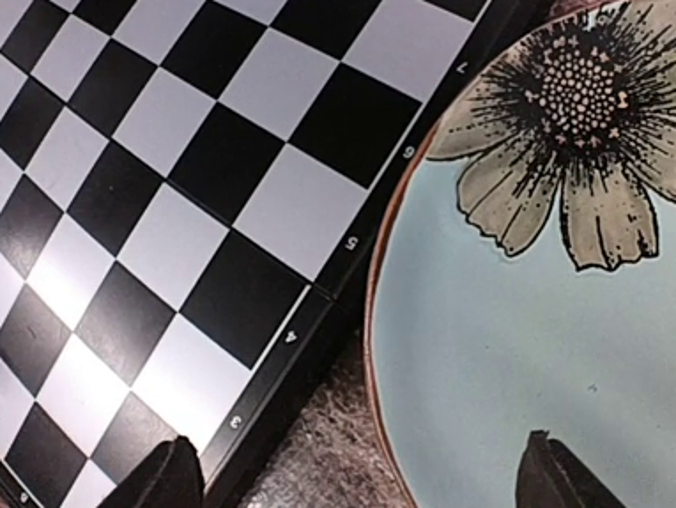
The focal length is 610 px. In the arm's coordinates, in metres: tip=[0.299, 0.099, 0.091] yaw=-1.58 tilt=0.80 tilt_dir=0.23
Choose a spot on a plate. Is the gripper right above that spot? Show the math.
Plate: at (659, 243)
Spot straight below the gripper: (416, 432)
Offset right in the image ≈ 0.072 m
Offset up in the image ≈ 0.050 m
Image right, in the arm's axes = (cos(yaw), sin(yaw)) = (cos(-1.58), sin(-1.58)) = (-0.009, -1.000)
Image up, in the arm's axes = (-sin(yaw), cos(yaw)) = (1.000, -0.009)
Move = offset right × image right + offset up × image up = 0.072 × (-0.009, -1.000) + 0.050 × (1.000, -0.009) = (0.049, -0.072) m
Target = tip + move = (0.299, 0.099) + (0.049, -0.072) = (0.348, 0.027) m
Length of the move = √(0.049² + (-0.072)²) = 0.087 m
Lined up (within 0.02 m)? 0.087 ≥ 0.02, so no
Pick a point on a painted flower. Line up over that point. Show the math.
Painted flower: at (576, 112)
Spot straight below the gripper: (416, 432)
Offset right in the image ≈ 0.050 m
Offset up in the image ≈ 0.090 m
Image right, in the arm's axes = (cos(yaw), sin(yaw)) = (cos(-1.58), sin(-1.58)) = (-0.009, -1.000)
Image up, in the arm's axes = (-sin(yaw), cos(yaw)) = (1.000, -0.009)
Move = offset right × image right + offset up × image up = 0.050 × (-0.009, -1.000) + 0.090 × (1.000, -0.009) = (0.090, -0.051) m
Target = tip + move = (0.299, 0.099) + (0.090, -0.051) = (0.389, 0.048) m
Length of the move = √(0.090² + (-0.051)²) = 0.103 m
Lined up before moving (within 0.02 m)? 0.103 ≥ 0.02, so no
